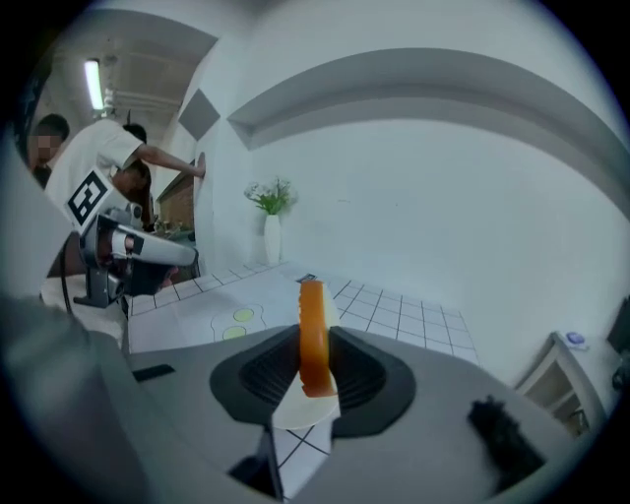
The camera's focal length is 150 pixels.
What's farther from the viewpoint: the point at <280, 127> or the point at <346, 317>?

point at <280, 127>

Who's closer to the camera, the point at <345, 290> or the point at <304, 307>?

point at <304, 307>

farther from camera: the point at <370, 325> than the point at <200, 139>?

No

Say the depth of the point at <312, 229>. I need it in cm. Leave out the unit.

59.2

